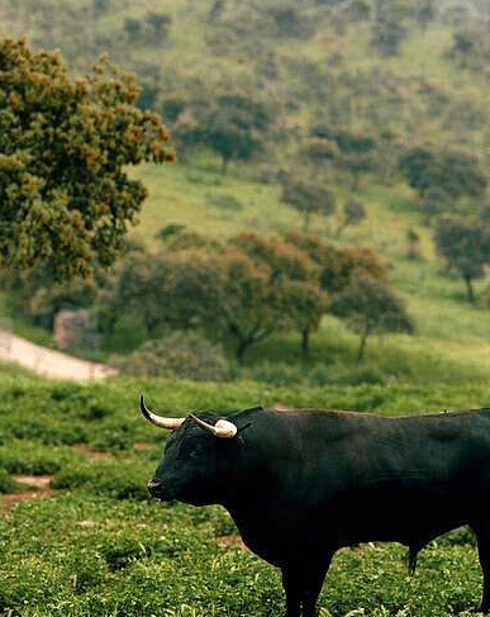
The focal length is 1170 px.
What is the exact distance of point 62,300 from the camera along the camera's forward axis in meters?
69.2

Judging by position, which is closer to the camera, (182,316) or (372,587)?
(372,587)

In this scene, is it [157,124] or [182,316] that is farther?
[182,316]

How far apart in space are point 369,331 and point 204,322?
951cm

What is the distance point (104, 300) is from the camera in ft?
219

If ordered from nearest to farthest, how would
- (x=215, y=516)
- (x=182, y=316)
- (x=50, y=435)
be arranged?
(x=215, y=516) < (x=50, y=435) < (x=182, y=316)

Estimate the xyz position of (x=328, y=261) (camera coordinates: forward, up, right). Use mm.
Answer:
(68492, 2701, 4848)

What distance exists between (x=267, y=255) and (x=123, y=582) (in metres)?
53.2

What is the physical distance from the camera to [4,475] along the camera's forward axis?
1848 centimetres

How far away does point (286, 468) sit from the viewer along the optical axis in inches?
475

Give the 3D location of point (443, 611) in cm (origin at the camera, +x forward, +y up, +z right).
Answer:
(1238, -323, 212)

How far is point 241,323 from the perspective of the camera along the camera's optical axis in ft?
218

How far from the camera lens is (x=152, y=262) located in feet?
212

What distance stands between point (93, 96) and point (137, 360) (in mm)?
36973

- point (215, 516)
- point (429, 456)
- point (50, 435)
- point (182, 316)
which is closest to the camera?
point (429, 456)

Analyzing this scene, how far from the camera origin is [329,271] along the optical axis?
6840 cm

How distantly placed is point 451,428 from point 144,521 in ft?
17.8

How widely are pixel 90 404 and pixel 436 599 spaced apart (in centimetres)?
1192

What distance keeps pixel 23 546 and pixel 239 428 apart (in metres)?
3.97

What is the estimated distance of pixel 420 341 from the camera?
6924cm

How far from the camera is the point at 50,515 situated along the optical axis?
52.9ft

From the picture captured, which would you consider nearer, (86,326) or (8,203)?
(8,203)

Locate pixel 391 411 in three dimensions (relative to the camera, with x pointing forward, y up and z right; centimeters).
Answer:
(2367, -208, 297)
